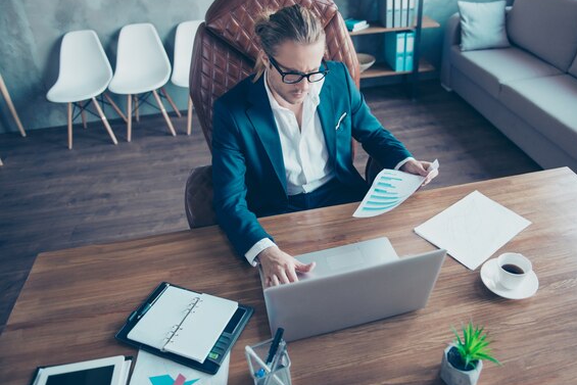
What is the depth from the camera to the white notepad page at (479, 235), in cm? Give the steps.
Opposite edges: (414, 231), (530, 222)
Physical span across the view ≈ 31.8 cm
Span in the image = √((530 - 414)² + (231 - 222)²) = 116 px
Focal length ≈ 440 px
Distance from the camera = focal length · physical span / span in the image = 440 · 31.8 / 116 = 120.6 cm
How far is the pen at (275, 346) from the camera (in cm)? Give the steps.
Opposite edges: (282, 328), (266, 364)
Physical span across the view ≈ 7.6 cm
Span in the image = √((282 - 266)² + (364 - 328)²) = 39 px
Distance from the camera = focal length · physical span / span in the image = 440 · 7.6 / 39 = 85.7 cm
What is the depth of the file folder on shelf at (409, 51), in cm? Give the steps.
Opposite edges: (409, 32), (408, 70)
Physical span across the view ≈ 31.5 cm
Span in the image = √((409 - 408)² + (70 - 32)²) = 38 px
Distance from the camera = focal length · physical span / span in the image = 440 · 31.5 / 38 = 364.7 cm
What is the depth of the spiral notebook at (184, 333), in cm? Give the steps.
Opposite edges: (135, 309), (234, 345)
Physical span across the view ≈ 23.0 cm
Span in the image = √((234 - 135)² + (345 - 309)²) = 105 px
Distance from the camera = focal length · physical span / span in the image = 440 · 23.0 / 105 = 96.4 cm
